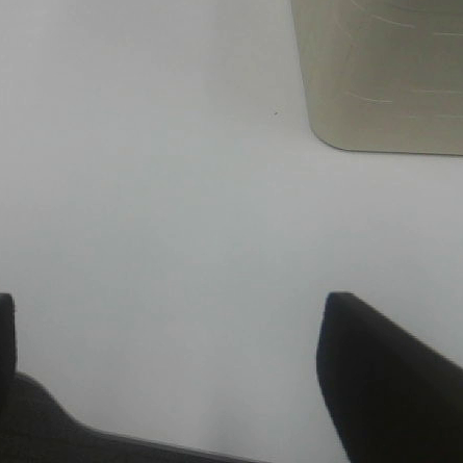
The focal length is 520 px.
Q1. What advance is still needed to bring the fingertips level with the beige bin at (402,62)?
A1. 246 millimeters.

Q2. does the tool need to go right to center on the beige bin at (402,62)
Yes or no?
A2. Yes.

